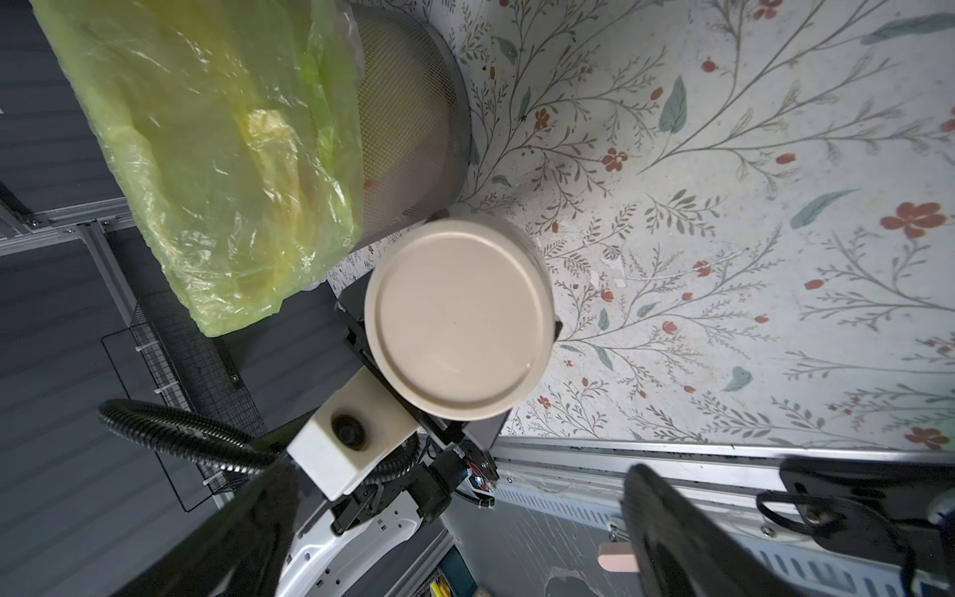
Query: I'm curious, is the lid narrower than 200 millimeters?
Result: yes
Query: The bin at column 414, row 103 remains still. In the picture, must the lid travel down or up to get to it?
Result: up
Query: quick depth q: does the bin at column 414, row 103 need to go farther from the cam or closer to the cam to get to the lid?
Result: closer
